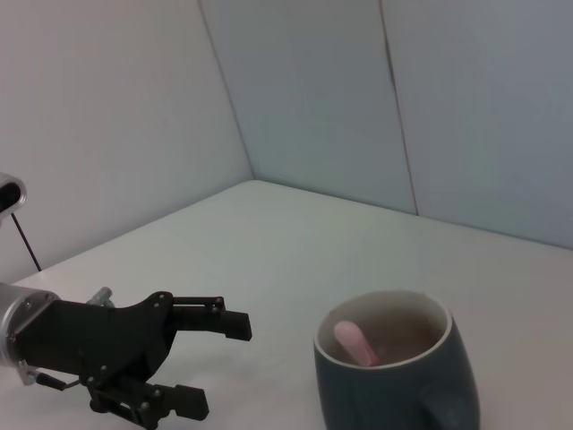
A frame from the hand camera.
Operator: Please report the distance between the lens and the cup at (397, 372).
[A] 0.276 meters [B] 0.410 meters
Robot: A
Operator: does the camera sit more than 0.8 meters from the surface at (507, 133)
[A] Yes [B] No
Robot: B
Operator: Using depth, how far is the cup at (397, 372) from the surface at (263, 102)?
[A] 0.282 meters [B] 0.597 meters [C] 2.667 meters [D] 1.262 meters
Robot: B
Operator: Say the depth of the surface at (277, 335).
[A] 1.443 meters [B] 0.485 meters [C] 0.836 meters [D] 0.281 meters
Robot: B
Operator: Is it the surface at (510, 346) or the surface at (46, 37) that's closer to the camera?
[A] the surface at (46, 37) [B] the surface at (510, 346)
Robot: B
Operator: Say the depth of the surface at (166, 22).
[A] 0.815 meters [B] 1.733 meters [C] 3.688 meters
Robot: A
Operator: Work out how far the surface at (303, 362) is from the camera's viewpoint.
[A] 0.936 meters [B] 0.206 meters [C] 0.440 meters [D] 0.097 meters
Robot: C
